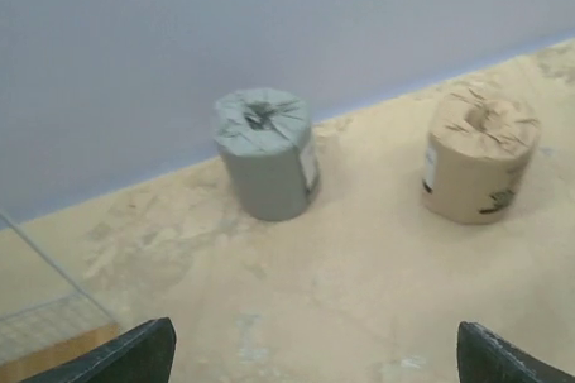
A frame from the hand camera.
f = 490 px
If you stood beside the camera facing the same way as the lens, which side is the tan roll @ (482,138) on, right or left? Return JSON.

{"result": "right"}

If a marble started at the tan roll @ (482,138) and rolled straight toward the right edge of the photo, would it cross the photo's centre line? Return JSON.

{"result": "no"}

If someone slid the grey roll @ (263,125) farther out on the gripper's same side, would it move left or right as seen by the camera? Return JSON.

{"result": "left"}

